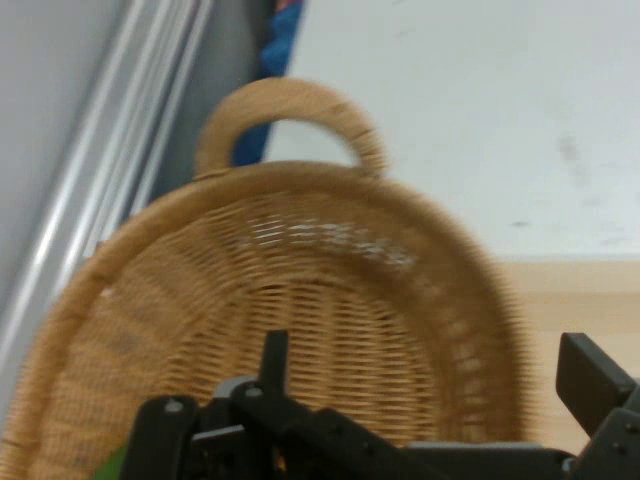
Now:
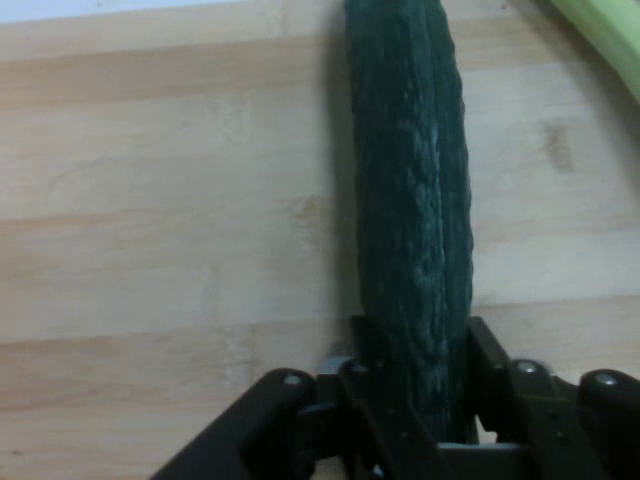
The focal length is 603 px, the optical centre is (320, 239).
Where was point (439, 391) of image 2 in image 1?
out of view
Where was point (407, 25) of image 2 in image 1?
out of view
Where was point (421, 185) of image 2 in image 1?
out of view
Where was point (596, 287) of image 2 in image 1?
out of view
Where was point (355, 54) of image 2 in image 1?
out of view
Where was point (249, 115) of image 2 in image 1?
out of view
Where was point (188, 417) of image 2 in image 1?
out of view
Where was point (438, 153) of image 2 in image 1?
out of view
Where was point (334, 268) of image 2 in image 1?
out of view
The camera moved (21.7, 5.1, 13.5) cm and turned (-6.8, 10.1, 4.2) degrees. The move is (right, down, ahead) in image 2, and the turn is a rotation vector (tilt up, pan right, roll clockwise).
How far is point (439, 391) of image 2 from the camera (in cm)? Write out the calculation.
Match in image 1: out of view, so can't triangulate
Depth by eye ≈ 15.7 cm
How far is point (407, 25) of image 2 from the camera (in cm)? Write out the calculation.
Match in image 1: out of view, so can't triangulate
Depth by eye ≈ 18.5 cm
